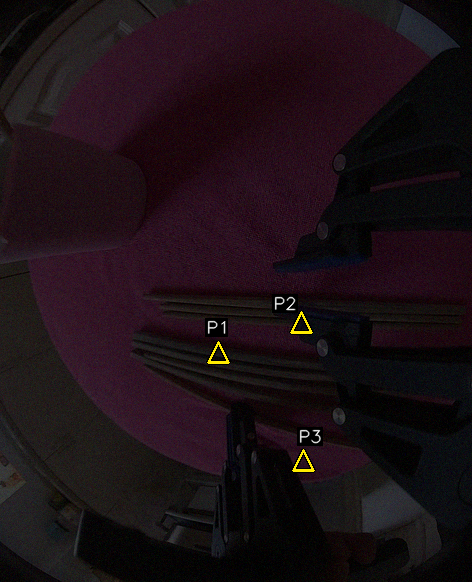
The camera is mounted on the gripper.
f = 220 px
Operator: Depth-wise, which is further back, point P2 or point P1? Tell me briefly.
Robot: Farther: point P1
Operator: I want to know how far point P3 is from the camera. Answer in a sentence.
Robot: I'd say 6.4 inches.
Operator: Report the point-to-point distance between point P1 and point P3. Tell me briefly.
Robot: Estimated: 5.8 inches.
